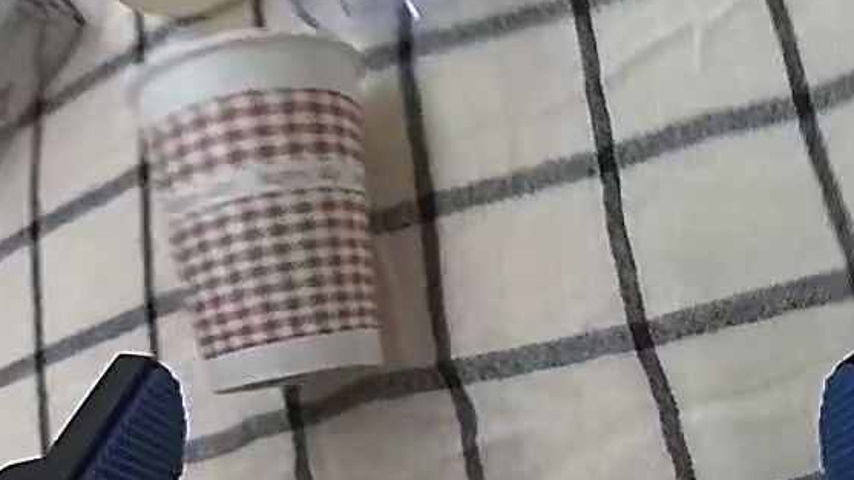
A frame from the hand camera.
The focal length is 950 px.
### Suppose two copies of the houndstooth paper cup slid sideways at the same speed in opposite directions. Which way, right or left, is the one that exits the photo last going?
Right

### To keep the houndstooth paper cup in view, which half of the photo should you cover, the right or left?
Right

